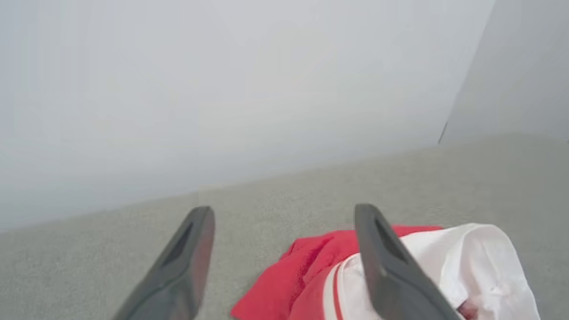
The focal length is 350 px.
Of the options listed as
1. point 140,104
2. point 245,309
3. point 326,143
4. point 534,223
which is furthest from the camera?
point 326,143

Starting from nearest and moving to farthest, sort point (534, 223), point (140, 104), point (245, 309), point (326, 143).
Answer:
1. point (245, 309)
2. point (534, 223)
3. point (140, 104)
4. point (326, 143)

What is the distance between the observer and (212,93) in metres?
0.513

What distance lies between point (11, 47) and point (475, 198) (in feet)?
1.810

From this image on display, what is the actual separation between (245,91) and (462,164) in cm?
32.1

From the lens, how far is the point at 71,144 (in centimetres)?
47.3

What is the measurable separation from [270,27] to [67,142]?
0.315 metres

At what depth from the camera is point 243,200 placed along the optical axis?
402 millimetres

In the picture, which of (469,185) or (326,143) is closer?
(469,185)

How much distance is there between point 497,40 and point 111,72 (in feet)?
2.214

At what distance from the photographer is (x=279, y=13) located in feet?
1.577

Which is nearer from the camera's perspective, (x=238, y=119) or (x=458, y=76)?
(x=238, y=119)

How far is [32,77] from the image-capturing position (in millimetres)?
406

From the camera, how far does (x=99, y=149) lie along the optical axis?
0.493 meters

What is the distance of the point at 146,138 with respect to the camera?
51.2 cm

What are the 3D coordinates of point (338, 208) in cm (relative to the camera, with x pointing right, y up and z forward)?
(6.0, -5.4, 39.2)

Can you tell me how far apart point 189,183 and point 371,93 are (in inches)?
14.01

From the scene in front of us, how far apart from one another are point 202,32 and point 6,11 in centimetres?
20.8

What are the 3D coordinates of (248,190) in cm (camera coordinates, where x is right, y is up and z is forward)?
(-4.3, -3.6, 41.8)

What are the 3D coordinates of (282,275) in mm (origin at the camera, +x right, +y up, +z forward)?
(-2, -102, 311)

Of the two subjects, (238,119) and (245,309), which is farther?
(238,119)

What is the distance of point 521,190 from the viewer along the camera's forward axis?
42.5 cm

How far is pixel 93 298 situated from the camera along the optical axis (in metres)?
0.306
